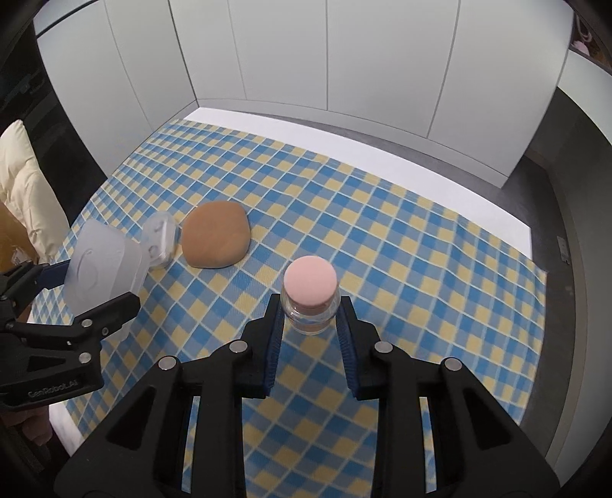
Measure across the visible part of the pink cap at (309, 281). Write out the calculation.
Physical size: about 2.0 cm
Endpoints: (298, 304), (321, 258)
Size in the image = sqrt((321 - 298)^2 + (304 - 258)^2) = 51 px
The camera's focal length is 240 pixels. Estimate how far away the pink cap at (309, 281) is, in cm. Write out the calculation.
Distance from the camera = focal length * physical size / size in the image = 240 * 2.0 / 51 = 9.4 cm
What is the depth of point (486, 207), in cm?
20.5
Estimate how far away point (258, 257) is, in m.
0.189
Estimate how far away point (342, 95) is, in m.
0.884
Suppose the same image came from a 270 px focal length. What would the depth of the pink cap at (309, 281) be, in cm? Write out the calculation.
Distance from the camera = focal length * physical size / size in the image = 270 * 2.0 / 51 = 10.6 cm
